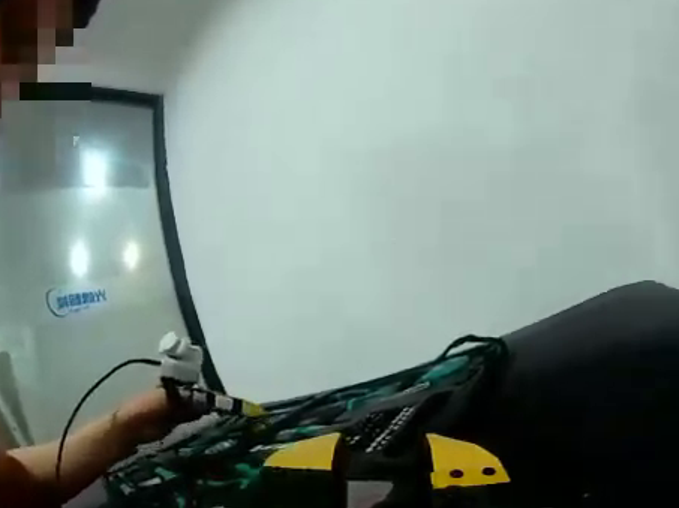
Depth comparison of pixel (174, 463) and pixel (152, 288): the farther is pixel (152, 288).
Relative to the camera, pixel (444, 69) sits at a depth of 53.8 cm.
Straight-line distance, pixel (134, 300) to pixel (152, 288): 9.2 cm.
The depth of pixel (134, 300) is 97.6 cm.
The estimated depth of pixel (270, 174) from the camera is 83.0 cm.
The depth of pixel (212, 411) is 41.6 cm.
